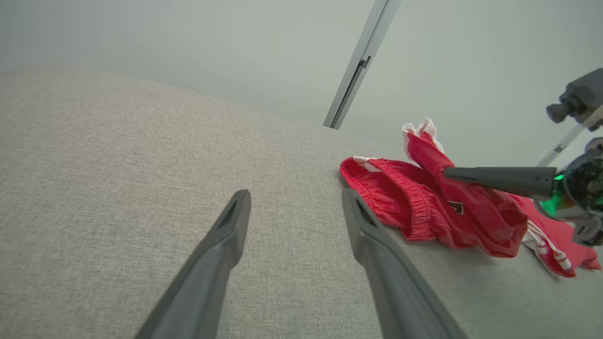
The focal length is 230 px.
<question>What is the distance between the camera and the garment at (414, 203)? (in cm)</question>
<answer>Maybe 22.2 cm.</answer>
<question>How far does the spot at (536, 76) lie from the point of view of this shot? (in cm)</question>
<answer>Its depth is about 60.6 cm.</answer>
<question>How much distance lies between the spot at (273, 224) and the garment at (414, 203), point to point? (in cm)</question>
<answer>Best guess: 13.6 cm.</answer>
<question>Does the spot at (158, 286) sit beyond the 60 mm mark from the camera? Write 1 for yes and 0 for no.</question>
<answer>1</answer>
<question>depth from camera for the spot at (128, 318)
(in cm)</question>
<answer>The spot at (128, 318) sits about 12.2 cm away.</answer>
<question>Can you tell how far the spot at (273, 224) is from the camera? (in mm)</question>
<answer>Roughly 196 mm from the viewpoint.</answer>
